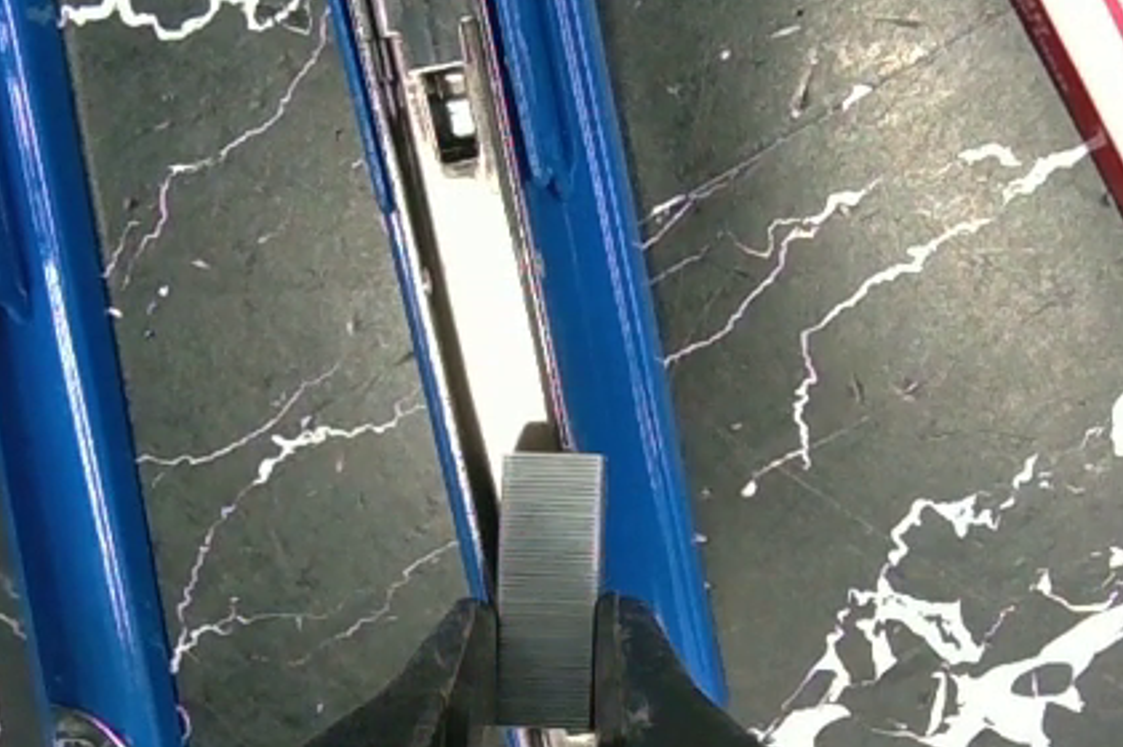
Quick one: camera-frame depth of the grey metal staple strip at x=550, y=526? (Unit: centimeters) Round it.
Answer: 14 cm
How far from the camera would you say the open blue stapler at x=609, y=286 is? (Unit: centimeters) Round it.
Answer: 16 cm
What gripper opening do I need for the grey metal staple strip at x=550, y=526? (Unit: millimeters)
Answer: 12 mm
